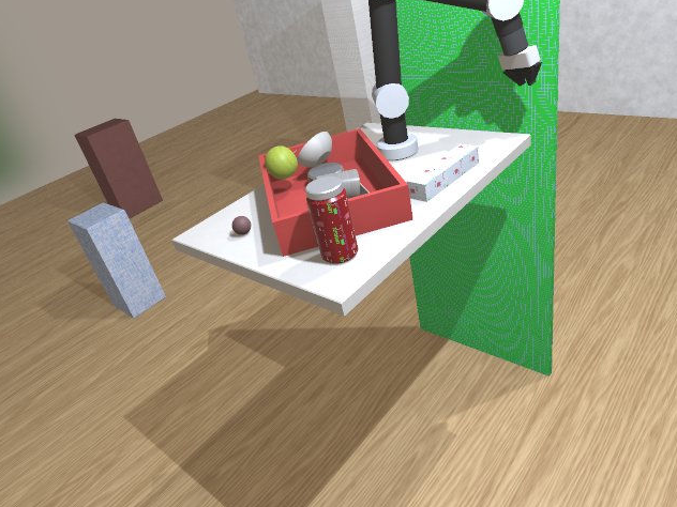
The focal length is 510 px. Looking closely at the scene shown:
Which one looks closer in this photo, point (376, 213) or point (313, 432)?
point (376, 213)

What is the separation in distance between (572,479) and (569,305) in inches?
30.39

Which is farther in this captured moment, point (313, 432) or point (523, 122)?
point (313, 432)

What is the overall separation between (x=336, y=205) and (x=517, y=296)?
40.32 inches

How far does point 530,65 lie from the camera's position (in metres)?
1.152

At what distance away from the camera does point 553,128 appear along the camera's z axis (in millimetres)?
1298

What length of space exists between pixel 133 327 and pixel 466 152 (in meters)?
1.986

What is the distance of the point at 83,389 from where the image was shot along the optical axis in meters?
2.193

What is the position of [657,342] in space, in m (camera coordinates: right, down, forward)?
(1.106, 0.310, 1.785)

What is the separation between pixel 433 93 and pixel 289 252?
770 millimetres

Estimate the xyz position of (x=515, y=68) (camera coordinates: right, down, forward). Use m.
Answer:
(0.417, -0.435, 1.208)

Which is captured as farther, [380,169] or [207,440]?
[207,440]

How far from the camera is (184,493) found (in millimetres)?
1657

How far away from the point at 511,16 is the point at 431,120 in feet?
1.446

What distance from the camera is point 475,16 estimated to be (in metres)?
1.278

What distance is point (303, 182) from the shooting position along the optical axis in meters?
1.244

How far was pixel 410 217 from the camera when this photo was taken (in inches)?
38.84

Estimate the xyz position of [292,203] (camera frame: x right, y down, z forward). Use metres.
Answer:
(-0.102, -0.112, 1.154)

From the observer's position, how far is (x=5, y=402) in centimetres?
222.4

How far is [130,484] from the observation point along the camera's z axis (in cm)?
173.2

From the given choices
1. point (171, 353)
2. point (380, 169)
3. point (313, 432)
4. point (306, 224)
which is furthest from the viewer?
point (171, 353)

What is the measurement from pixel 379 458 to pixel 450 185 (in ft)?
3.164

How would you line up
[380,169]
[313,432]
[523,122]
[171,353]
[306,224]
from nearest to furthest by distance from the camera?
[306,224], [380,169], [523,122], [313,432], [171,353]
